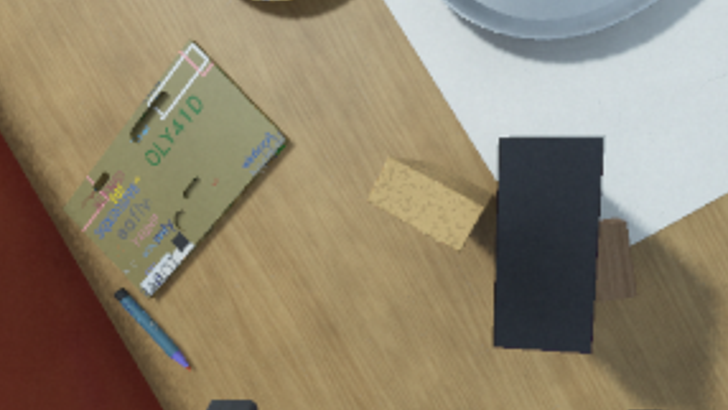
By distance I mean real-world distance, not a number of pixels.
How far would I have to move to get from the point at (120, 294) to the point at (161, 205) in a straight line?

around 3.7 in

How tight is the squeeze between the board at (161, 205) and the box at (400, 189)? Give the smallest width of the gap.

around 4.5 in

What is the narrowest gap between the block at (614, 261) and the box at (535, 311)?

around 0.7 in

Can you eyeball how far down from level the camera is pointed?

around 74 deg

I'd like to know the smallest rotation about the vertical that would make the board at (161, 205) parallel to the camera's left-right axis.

around 46 deg

